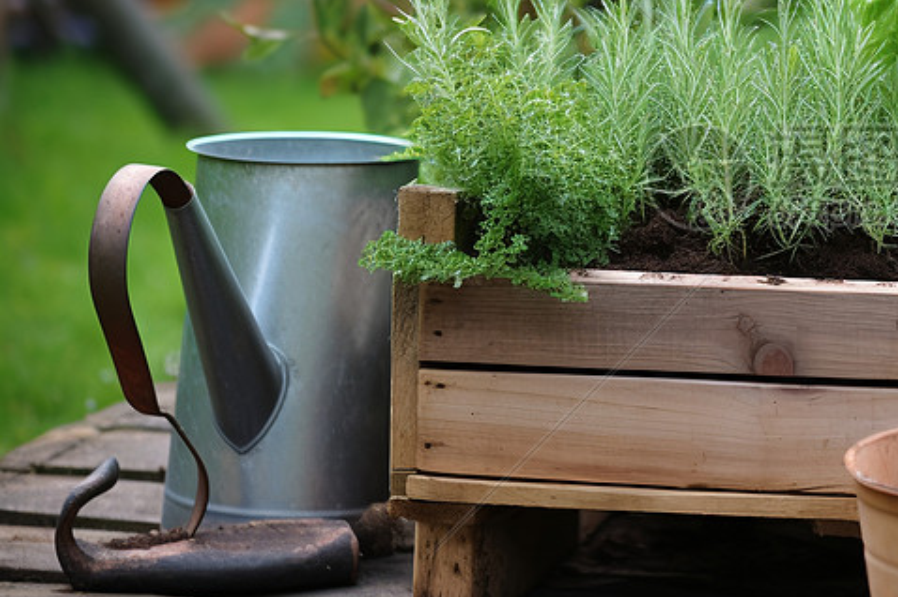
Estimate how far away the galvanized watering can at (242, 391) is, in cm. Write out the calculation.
Endpoints: (233, 132), (233, 596)
Physical size ≈ 28.3 cm
Apparent size = 596 - 132 = 464 px
Focal length ≈ 3930 px
Distance = focal length × physical size / apparent size = 3930 × 28.3 / 464 = 239.7 cm
